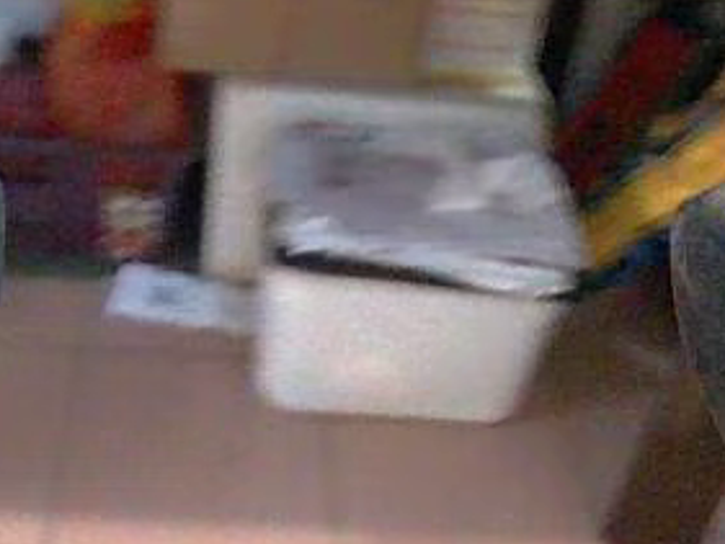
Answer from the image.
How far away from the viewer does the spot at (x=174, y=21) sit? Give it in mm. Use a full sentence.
Along the camera's viewing axis, the spot at (x=174, y=21) is 1136 millimeters out.

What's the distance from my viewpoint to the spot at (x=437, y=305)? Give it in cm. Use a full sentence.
Seen from the camera, the spot at (x=437, y=305) lies at a depth of 107.9 centimeters.

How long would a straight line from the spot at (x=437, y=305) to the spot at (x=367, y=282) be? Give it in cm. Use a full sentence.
The estimated distance from the spot at (x=367, y=282) to the spot at (x=437, y=305) is 7.7 centimeters.

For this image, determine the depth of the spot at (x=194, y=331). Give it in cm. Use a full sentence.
Relative to the camera, the spot at (x=194, y=331) sits at a depth of 127.9 centimeters.

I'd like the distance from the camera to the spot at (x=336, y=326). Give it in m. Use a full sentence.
From the lens, the spot at (x=336, y=326) is about 1.101 meters away.

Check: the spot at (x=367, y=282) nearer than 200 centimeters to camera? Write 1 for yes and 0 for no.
1

